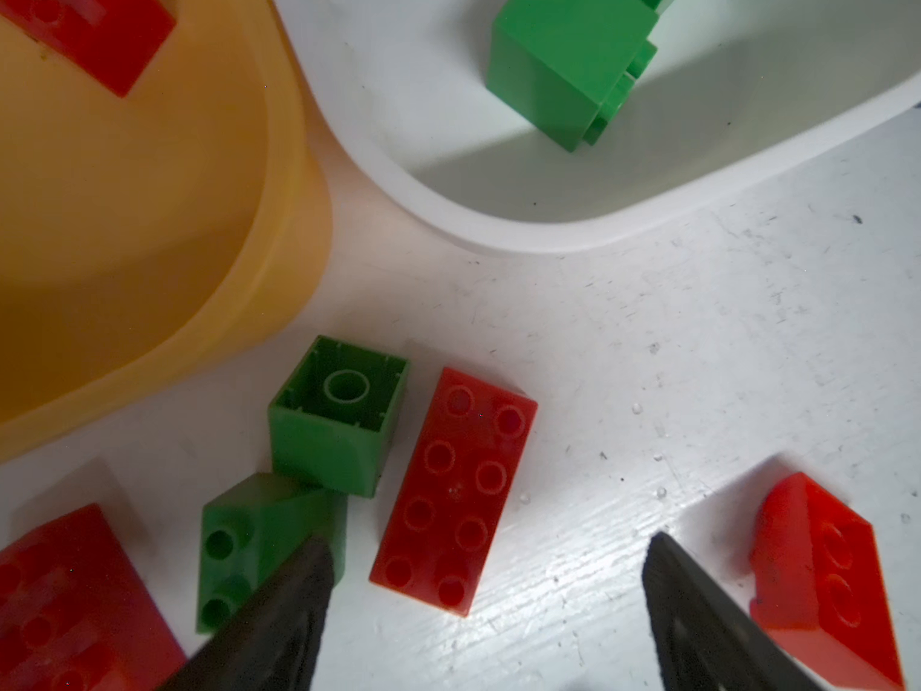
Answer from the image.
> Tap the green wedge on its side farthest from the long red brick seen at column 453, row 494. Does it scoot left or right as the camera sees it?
right
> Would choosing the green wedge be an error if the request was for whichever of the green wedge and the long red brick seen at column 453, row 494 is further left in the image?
no
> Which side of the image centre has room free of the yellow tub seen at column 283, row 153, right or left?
right
